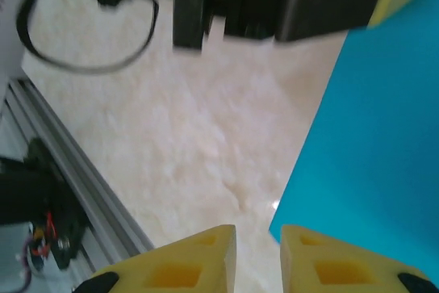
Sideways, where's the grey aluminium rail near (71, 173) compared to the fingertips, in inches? 8.4 in to the left
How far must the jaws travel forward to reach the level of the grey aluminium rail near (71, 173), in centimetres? 22.9 cm
